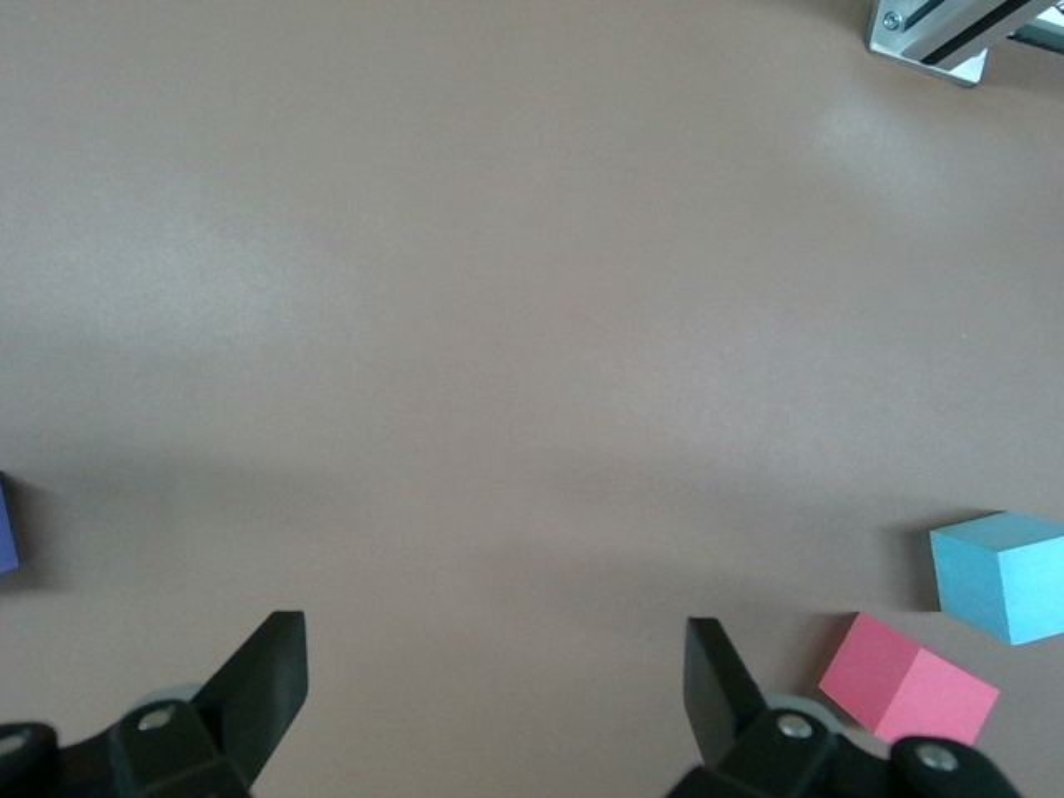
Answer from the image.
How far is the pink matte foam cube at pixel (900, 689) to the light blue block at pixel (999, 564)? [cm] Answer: 9.6 centimeters
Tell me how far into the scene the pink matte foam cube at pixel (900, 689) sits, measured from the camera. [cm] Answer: 37.5 centimeters
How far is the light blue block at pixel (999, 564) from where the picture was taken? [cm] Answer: 38.1 centimeters
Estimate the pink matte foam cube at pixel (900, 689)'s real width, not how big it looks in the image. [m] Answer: 0.058 meters
